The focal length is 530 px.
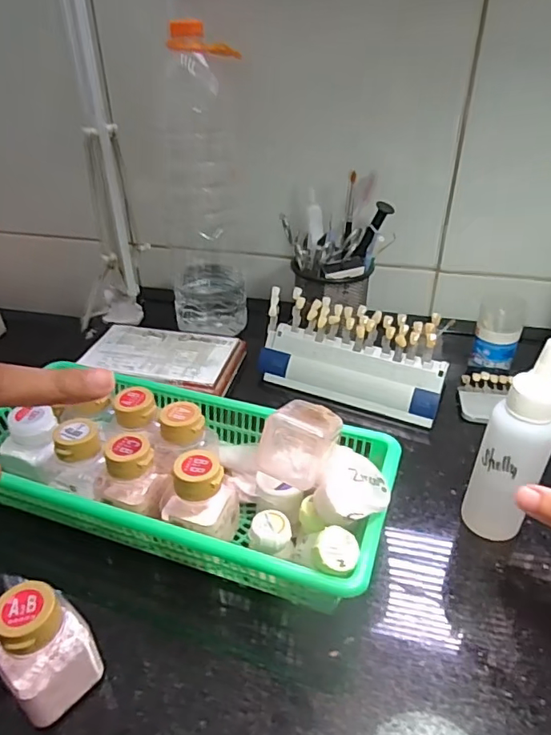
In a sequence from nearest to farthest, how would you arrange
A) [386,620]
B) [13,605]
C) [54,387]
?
[54,387], [13,605], [386,620]

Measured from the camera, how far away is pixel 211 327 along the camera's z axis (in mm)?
640

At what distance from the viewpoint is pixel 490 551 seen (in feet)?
1.186

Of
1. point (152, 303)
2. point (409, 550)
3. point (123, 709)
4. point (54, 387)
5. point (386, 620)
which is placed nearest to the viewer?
point (54, 387)

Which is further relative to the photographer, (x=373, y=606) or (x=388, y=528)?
(x=388, y=528)

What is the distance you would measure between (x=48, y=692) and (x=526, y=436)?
29.7 centimetres

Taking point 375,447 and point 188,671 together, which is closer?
point 188,671

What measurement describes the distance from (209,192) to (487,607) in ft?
1.474

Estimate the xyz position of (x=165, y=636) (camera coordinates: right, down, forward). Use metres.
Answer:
(-0.066, 0.163, 0.317)

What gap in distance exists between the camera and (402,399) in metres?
0.473

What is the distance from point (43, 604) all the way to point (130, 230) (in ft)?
1.356

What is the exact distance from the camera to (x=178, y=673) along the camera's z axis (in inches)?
11.74

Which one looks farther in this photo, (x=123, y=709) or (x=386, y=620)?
(x=386, y=620)

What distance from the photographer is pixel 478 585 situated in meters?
0.338

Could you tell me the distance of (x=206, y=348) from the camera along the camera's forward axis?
1.767ft

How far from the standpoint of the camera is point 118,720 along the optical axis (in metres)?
0.279

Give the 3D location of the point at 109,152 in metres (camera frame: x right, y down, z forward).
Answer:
(-0.162, -0.210, 0.512)

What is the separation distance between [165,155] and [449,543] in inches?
17.38

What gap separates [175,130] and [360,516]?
0.413 meters

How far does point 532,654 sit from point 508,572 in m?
0.054

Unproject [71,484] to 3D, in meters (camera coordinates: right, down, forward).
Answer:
(-0.137, 0.079, 0.354)

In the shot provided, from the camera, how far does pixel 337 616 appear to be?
12.67 inches

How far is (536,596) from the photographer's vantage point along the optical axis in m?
0.332
